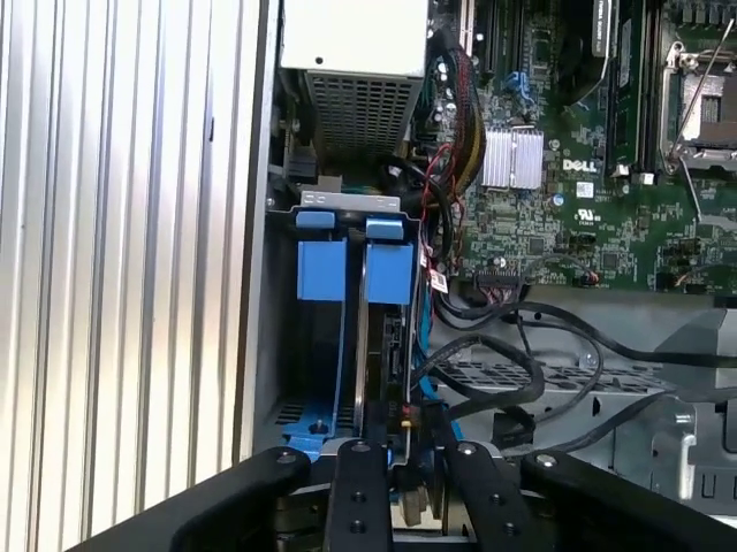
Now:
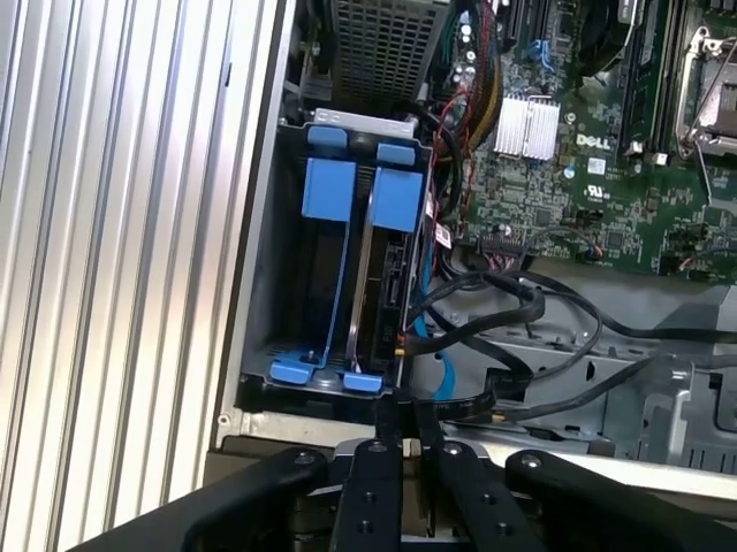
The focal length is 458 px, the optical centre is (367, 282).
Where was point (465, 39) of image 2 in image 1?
[443, 78]
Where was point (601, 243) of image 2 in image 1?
[596, 265]
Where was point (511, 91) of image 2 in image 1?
[494, 123]
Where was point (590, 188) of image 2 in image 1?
[580, 212]
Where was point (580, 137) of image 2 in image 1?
[566, 162]
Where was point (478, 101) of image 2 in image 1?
[461, 148]
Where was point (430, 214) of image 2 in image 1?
[423, 264]
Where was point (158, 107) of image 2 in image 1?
[145, 171]
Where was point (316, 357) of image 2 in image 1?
[324, 424]
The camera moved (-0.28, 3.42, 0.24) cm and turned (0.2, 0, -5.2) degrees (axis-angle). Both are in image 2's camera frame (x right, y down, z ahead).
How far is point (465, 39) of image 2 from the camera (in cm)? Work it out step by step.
In image 1: (443, 78)
Lens distortion: small
Corrected for the turn = (443, 78) rotated by (-0.2, 0, 5.2) degrees = (461, 88)
Parallax in y = 88 - 39 = 49 px
Pixels from centre = 88 - 282 = -194 px
Depth = (focal length * move down - pixels from centre * move ahead) / parallax = (458 * 3.42 - (-194) * 0.24) / 49 = (1566.36 - (-46.56)) / 49 = 1612.92 / 49 = 32.9 cm
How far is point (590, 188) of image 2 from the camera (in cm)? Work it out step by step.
In image 1: (580, 212)
Lens distortion: small
Corrected for the turn = (580, 212) rotated by (-0.2, 0, 5.2) degrees = (585, 233)
Parallax in y = 233 - 188 = 45 px
Pixels from centre = 233 - 282 = -49 px
Depth = (focal length * move down - pixels from centre * move ahead) / parallax = (458 * 3.42 - (-49) * 0.24) / 45 = (1566.36 - (-11.76)) / 45 = 1578.12 / 45 = 35.1 cm
